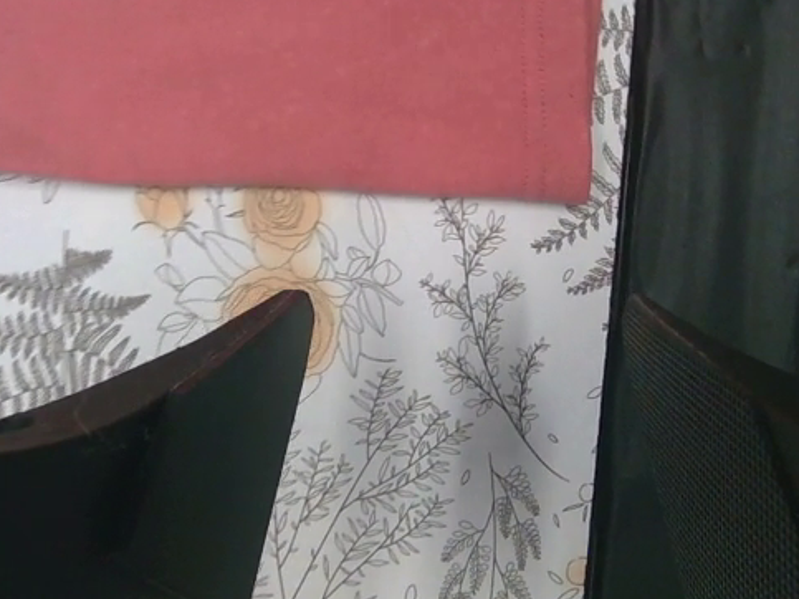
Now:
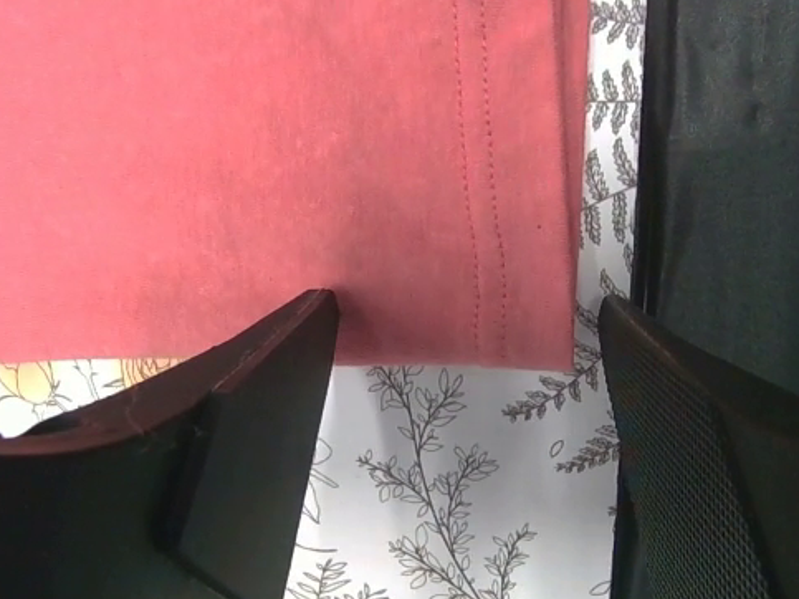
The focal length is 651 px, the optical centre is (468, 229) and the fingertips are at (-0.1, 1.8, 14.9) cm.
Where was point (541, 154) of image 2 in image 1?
[573, 51]
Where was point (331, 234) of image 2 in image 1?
[426, 99]
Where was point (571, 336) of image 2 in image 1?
[587, 182]
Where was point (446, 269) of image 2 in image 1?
[506, 126]
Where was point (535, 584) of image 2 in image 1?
[546, 390]
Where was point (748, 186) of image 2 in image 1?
[697, 93]
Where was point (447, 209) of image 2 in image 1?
[510, 84]
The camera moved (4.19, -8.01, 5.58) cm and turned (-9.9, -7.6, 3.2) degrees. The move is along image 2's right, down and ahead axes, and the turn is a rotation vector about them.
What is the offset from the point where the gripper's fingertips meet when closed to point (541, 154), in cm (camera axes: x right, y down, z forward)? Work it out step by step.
In image 1: (573, 51)
Lens distortion: small
Corrected for the turn = (573, 51) rotated by (9.9, 7.6, -3.2) degrees = (660, -94)
Shift in y = -94 - 154 = -248 px
Pixels from centre = -94 - 229 = -323 px
Depth = (focal length * move down - pixels from centre * move ahead) / shift = (651 * (-8.01) - (-323) * 5.58) / (-248) = (-5214.51 - (-1802.34)) / (-248) = -3412.17 / (-248) = 13.8 cm
Right of the camera = (x - centre x) * depth / focal length = (541 - 468) * 13.8 / 651 = 1.5 cm
Down from the camera = (y - centre y) * depth / focal length = (154 - 229) * 13.8 / 651 = -1.6 cm
Offset = (right, down, depth) - fingertips = (1.5, -1.6, 13.8) - (-0.1, 1.8, 14.9) = (1.6, -3.4, -1.1) cm
Between the fingers? no
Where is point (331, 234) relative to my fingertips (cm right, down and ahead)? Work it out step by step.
In image 1: (426, 99)
Lens distortion: small
Corrected for the turn = (426, 99) rotated by (9.9, 7.6, -3.2) degrees = (502, -23)
Shift in y = -23 - 234 = -257 px
Pixels from centre = -23 - 229 = -252 px
Depth = (focal length * move down - pixels from centre * move ahead) / shift = (651 * (-8.01) - (-252) * 5.58) / (-257) = (-5214.51 - (-1406.16)) / (-257) = -3808.35 / (-257) = 14.8 cm
Right of the camera = (x - centre x) * depth / focal length = (331 - 468) * 14.8 / 651 = -3.1 cm
Down from the camera = (y - centre y) * depth / focal length = (234 - 229) * 14.8 / 651 = 0.1 cm
Offset = (right, down, depth) - fingertips = (-3.1, 0.1, 14.8) - (-0.1, 1.8, 14.9) = (-3.0, -1.7, -0.1) cm
Between the fingers? maybe
